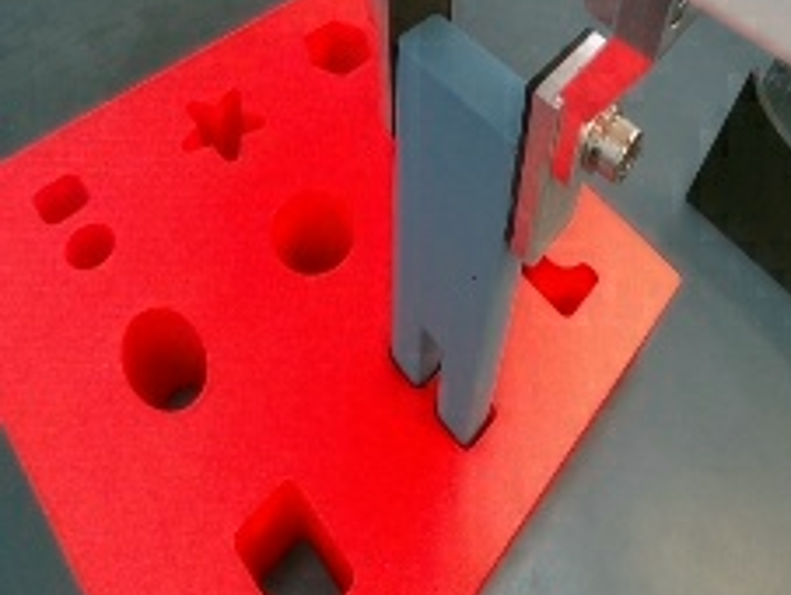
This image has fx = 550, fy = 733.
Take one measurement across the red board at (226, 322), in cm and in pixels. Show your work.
Actual size: about 22.9 cm
Edges: (36, 147), (492, 567)
Size in pixels = sqrt((492 - 36)^2 + (567 - 147)^2) = 620 px
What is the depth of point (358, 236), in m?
0.233
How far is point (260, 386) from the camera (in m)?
0.198
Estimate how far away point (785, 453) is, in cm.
26.5
